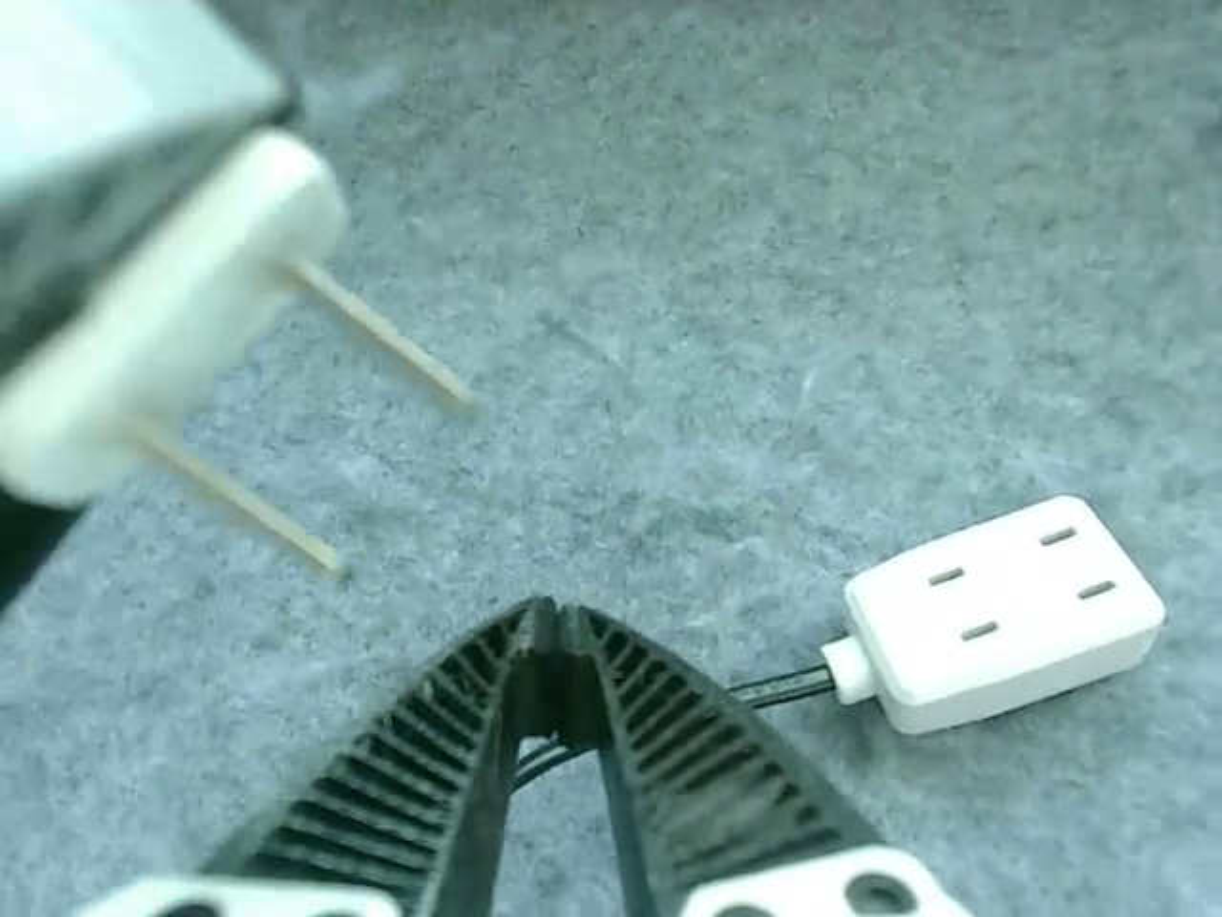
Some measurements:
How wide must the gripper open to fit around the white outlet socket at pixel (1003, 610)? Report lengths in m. Roughly 0.033 m
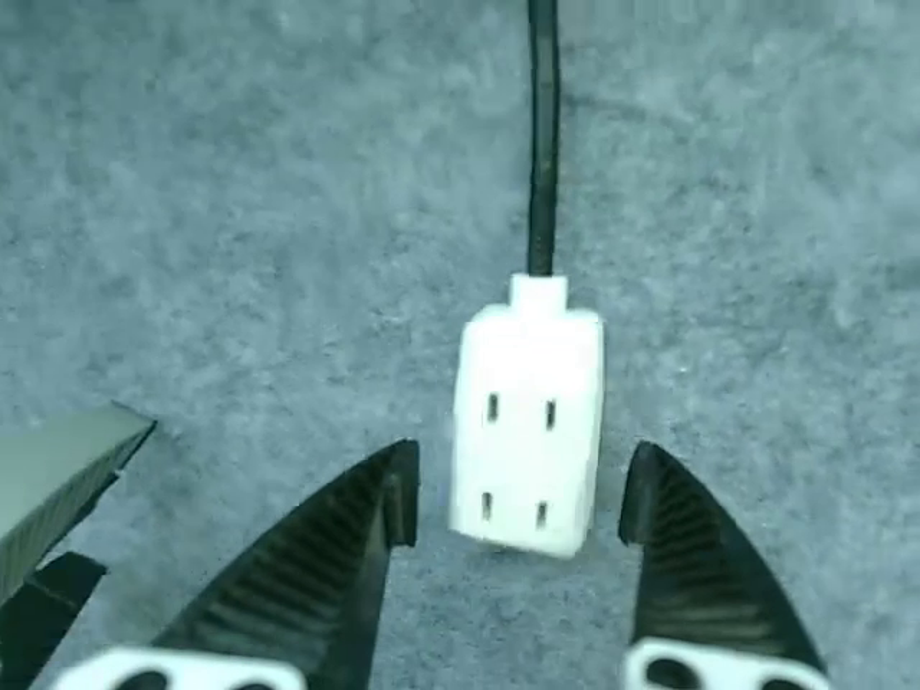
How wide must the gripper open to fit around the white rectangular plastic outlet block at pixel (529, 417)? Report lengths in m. Roughly 0.031 m
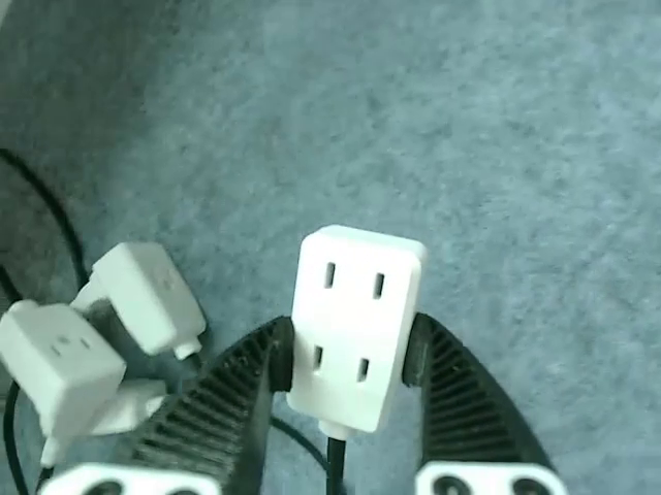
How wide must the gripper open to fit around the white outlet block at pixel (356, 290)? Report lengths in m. Roughly 0.030 m
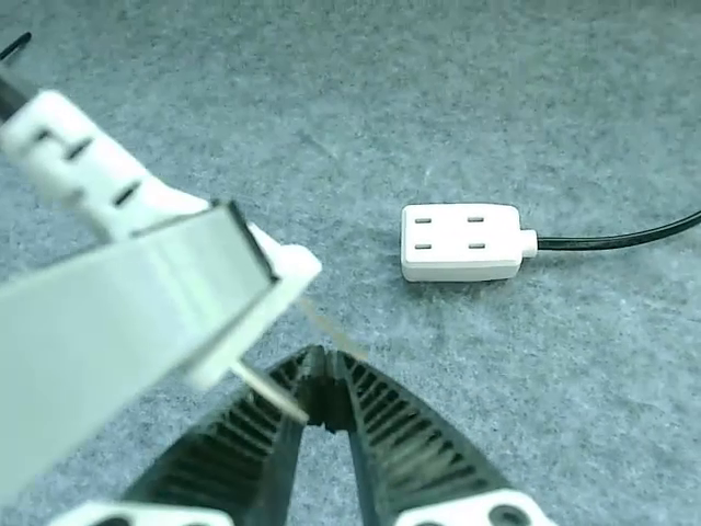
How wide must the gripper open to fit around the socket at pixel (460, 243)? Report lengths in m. Roughly 0.033 m
